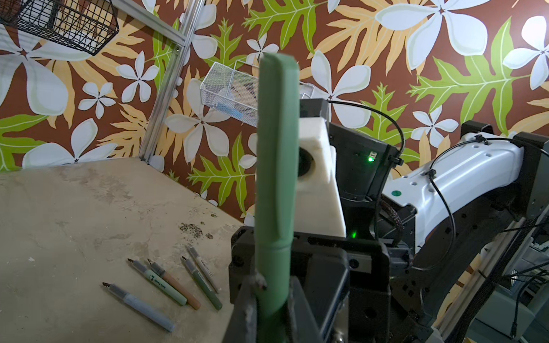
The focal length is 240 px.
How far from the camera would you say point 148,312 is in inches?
13.65

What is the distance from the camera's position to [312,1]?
0.642 metres

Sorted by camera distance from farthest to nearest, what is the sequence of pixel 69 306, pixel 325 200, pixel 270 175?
pixel 69 306
pixel 325 200
pixel 270 175

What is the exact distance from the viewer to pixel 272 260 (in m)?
0.076

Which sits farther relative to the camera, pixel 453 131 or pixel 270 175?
pixel 453 131

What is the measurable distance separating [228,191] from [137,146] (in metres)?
0.341

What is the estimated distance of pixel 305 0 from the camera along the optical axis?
647 millimetres

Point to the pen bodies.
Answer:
(173, 284)

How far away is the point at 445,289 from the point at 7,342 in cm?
53.7

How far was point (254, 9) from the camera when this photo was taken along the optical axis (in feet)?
2.258

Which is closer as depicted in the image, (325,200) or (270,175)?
(270,175)

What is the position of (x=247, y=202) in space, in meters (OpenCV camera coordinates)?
(-0.087, 0.092, 0.779)

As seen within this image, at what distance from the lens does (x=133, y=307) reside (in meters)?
0.348

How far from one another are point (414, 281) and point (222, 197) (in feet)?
1.896

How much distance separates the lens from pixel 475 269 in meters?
0.601

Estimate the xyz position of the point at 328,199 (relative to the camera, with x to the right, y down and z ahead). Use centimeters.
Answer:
(3.0, 1.4, 13.6)

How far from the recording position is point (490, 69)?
0.564 m

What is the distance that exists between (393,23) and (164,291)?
0.748m
